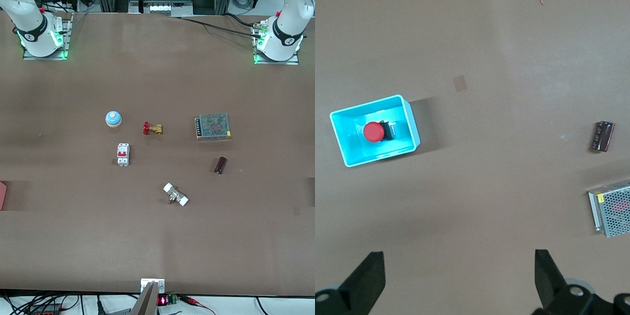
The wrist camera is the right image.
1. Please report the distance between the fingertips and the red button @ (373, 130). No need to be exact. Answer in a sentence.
That's about 37 cm.
